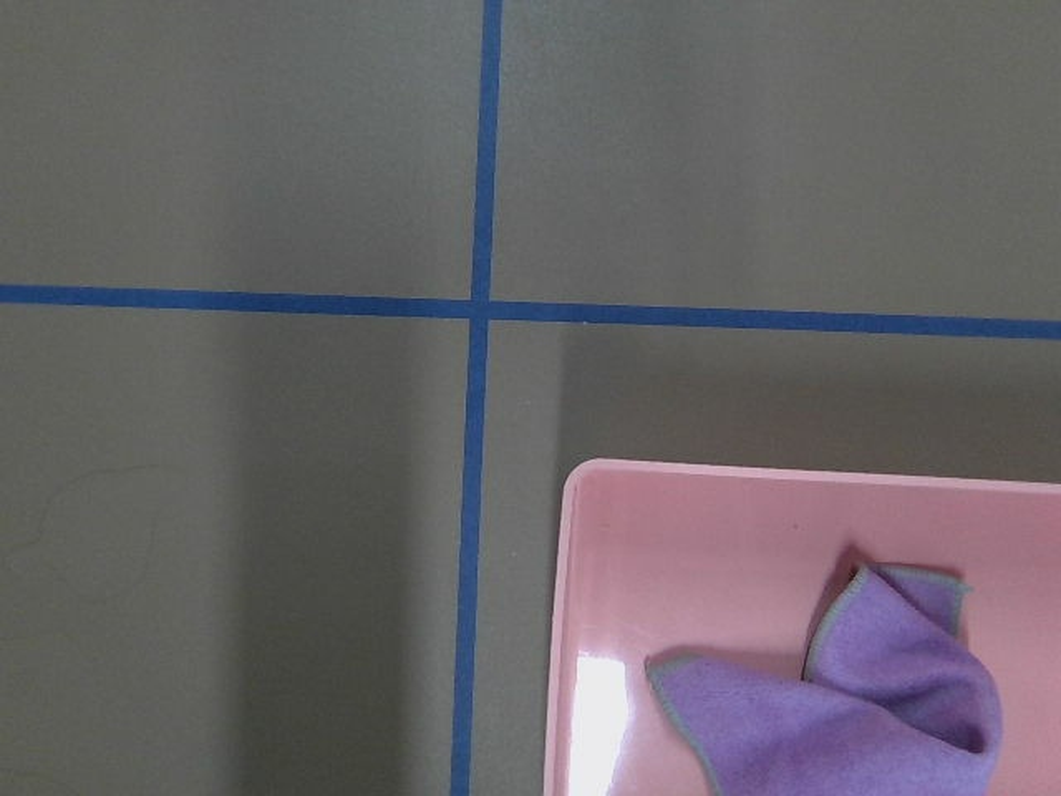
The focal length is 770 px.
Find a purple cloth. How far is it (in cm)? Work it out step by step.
Pixel: (892, 712)
Edges: (650, 681), (992, 681)
Span in pixels = 992 − 650 = 342 px
Actual span ≈ 16.0 cm
Distance from the camera = focal length × actual span / span in pixels = 770 × 16.0 / 342 = 36.0 cm
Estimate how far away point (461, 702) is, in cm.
40.7
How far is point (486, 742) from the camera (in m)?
0.407
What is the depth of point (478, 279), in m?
0.413
